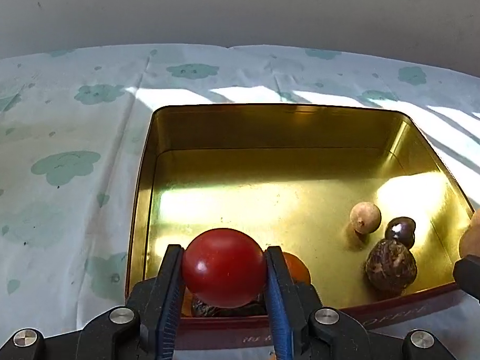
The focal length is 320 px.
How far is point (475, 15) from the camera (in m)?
0.502
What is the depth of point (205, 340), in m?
0.155
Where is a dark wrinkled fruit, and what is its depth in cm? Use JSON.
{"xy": [391, 266], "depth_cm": 18.5}
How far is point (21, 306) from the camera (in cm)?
17.6
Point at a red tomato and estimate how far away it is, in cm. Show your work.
Position in the image: (225, 270)
Opposite edges: (182, 268), (266, 268)
Apparent size = 266 - 182 = 84 px
Actual size ≈ 2.8 cm
Distance from the camera = focal length × actual size / apparent size = 320 × 2.8 / 84 = 10.7 cm
